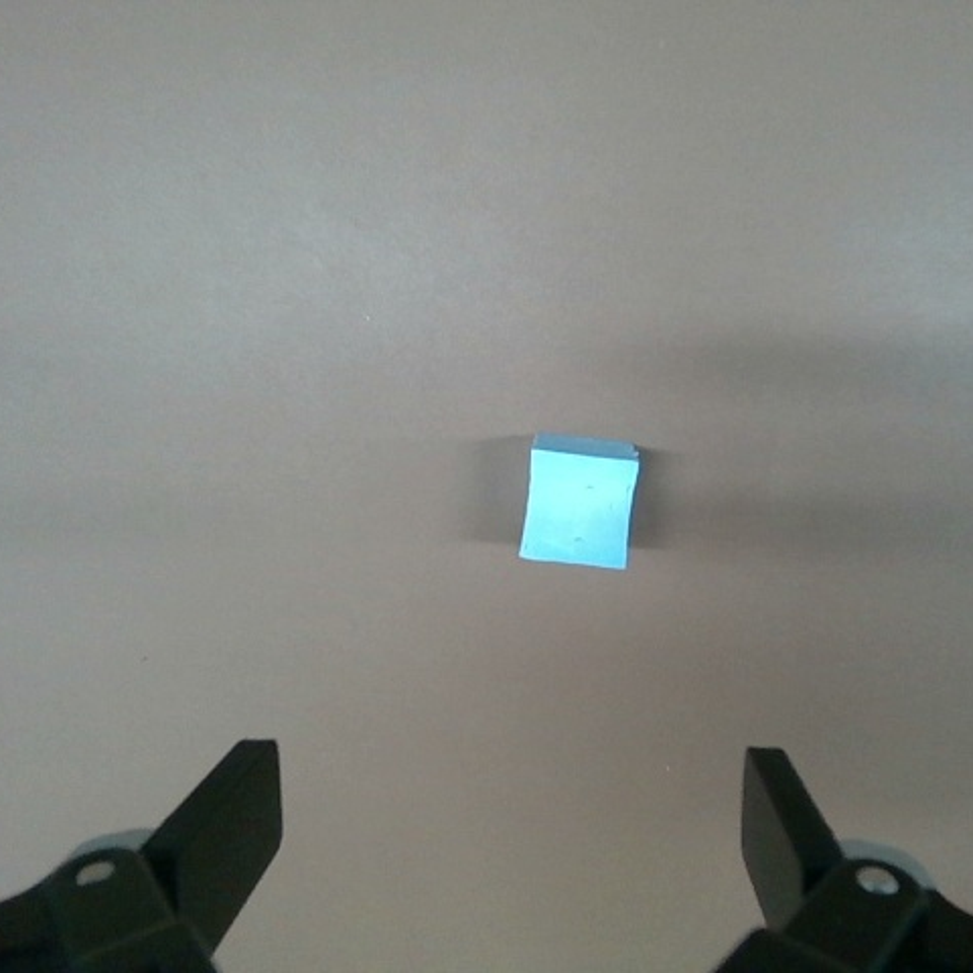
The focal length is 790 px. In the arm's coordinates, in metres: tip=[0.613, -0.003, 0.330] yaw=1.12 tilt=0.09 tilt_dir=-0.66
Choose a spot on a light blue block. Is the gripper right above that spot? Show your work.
Light blue block: pixel (580, 477)
Where the gripper would land: (552, 520)
Error right in the image: about 0.016 m
Error up in the image: about 0.023 m
Image right, in the arm's axes = (cos(yaw), sin(yaw)) = (cos(1.12), sin(1.12)) = (0.436, 0.900)
Image up, in the arm's axes = (-sin(yaw), cos(yaw)) = (-0.900, 0.436)
Move = error right * image right + error up * image up = 0.016 * (0.436, 0.900) + 0.023 * (-0.900, 0.436) = (-0.014, 0.024) m
New position = tip + move = (0.613, -0.003) + (-0.014, 0.024) = (0.599, 0.021) m
Length of the move = sqrt((-0.014)^2 + 0.024^2) = 0.028 m
Lined up (within 0.02 m)? 0.028 >= 0.02, so no
